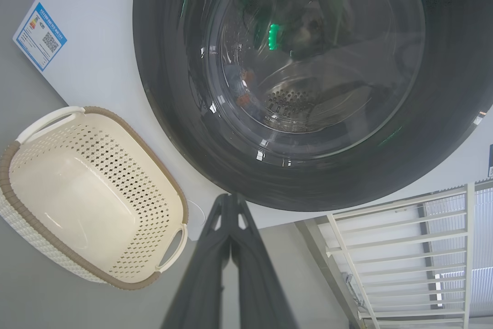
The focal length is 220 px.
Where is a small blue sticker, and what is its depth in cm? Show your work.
Location: (40, 39)
Opposite edges: (26, 20), (55, 54)
Apparent size = √((55 − 26)² + (54 − 20)²) = 45 px
Actual size ≈ 7.3 cm
Depth = focal length × actual size ÷ apparent size = 220 × 7.3 ÷ 45 = 35.7 cm
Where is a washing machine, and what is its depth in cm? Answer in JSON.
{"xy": [324, 106], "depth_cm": 36.6}
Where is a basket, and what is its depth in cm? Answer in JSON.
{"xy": [89, 198], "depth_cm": 45.5}
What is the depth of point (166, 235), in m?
0.448
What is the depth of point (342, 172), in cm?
35.6
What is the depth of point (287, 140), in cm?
40.2
